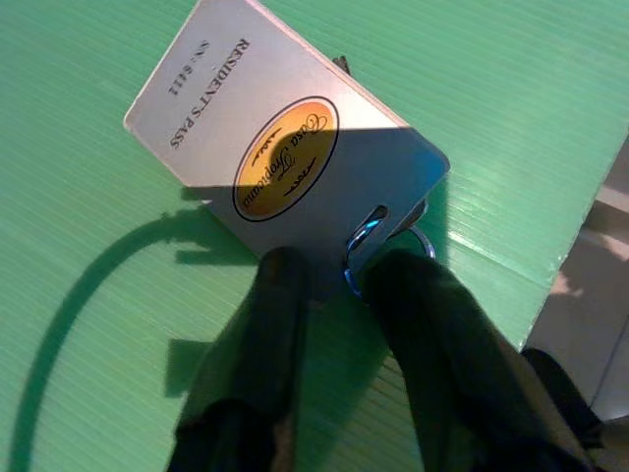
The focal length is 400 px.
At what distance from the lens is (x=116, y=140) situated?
128mm

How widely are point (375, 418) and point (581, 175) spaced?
0.082 meters

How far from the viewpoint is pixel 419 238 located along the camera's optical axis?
0.341ft

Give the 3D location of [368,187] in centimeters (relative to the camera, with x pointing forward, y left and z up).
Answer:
(9.8, -1.2, 1.2)

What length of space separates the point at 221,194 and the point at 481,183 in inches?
2.79

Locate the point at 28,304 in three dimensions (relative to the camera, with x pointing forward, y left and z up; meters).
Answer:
(0.131, 0.095, -0.023)

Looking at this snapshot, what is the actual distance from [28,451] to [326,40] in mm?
157

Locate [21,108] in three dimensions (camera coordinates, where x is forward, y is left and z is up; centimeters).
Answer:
(14.0, 10.4, 4.4)

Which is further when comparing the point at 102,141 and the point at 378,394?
the point at 102,141

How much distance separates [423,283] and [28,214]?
132mm

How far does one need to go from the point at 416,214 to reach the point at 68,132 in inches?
4.63

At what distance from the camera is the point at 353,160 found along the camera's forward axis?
0.099 metres

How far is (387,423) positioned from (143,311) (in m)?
0.077

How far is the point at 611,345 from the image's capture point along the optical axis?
0.558 m

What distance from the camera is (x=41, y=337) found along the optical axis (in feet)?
0.424

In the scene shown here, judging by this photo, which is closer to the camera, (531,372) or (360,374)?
(531,372)

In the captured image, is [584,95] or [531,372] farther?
[584,95]

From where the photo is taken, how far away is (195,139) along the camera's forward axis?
113 mm

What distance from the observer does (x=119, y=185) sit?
0.415 ft

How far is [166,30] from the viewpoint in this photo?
127mm

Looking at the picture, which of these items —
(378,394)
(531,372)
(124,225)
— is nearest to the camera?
(531,372)

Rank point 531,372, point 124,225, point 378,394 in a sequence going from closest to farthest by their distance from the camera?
1. point 531,372
2. point 378,394
3. point 124,225

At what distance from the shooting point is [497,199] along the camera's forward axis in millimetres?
107
